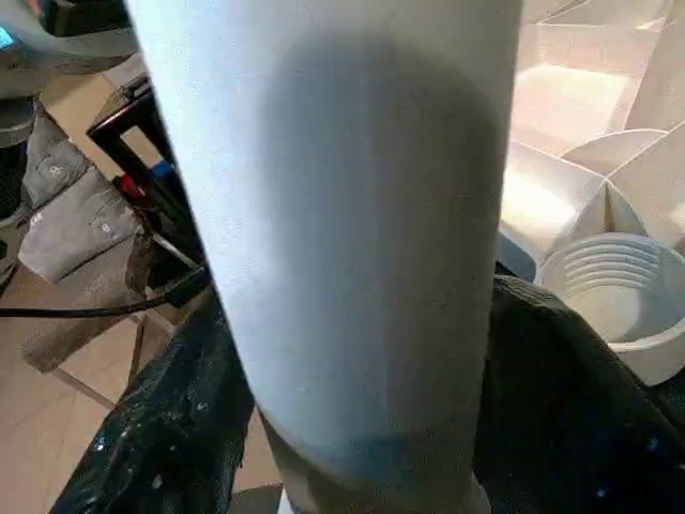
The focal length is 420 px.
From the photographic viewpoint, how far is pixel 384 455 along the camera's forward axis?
0.07m

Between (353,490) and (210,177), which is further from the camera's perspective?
(353,490)

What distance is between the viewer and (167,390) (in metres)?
0.06

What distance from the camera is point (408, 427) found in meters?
0.07

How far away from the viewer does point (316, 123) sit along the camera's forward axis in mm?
44

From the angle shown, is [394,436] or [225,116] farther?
[394,436]

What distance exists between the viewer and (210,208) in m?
0.05

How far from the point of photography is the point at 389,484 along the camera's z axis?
0.245 ft

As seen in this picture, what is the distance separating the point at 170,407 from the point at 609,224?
193 mm

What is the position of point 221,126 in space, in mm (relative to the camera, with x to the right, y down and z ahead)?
(-14, -15, 47)

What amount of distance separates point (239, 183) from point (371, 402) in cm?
3.8

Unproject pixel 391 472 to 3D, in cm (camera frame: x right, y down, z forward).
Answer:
(0.8, 3.7, 7.3)

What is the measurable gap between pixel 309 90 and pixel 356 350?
0.04 meters

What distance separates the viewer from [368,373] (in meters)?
0.06

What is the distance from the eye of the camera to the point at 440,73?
0.04 meters

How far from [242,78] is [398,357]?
0.136 feet
